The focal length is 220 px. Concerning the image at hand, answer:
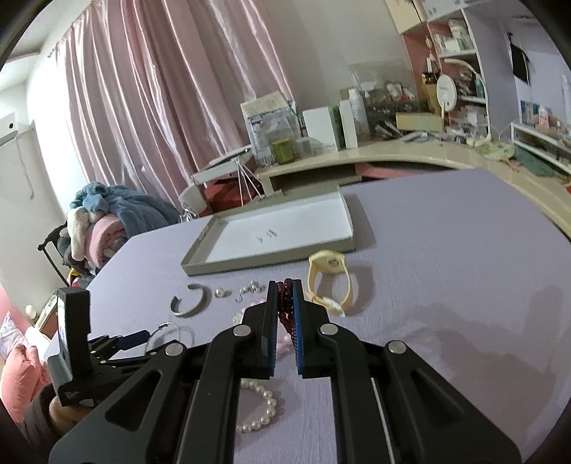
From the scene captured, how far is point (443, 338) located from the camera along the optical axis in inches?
6.07

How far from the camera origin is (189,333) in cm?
25.6

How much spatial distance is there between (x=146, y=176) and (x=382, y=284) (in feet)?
4.859

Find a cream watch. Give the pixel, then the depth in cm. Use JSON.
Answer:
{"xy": [330, 282], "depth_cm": 27.0}

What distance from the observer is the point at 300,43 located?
2.668ft

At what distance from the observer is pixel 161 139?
1042 mm

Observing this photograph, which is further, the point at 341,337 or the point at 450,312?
the point at 450,312

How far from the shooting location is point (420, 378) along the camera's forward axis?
46 mm

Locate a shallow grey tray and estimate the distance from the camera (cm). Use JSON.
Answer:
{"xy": [274, 235], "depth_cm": 40.0}

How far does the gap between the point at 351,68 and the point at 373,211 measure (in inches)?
37.04

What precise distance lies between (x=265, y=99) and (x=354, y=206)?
0.733 metres

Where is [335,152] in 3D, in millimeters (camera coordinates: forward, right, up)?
(817, 198, 313)

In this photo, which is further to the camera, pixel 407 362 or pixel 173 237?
pixel 173 237

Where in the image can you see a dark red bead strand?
(286,303)

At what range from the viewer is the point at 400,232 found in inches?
12.01

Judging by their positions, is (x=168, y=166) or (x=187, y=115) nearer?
(x=187, y=115)

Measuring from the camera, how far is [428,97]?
0.756 metres

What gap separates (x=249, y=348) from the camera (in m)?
0.070

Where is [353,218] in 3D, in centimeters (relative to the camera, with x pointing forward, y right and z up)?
(37.6, 12.0, 2.3)

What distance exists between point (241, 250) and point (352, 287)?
0.225 metres
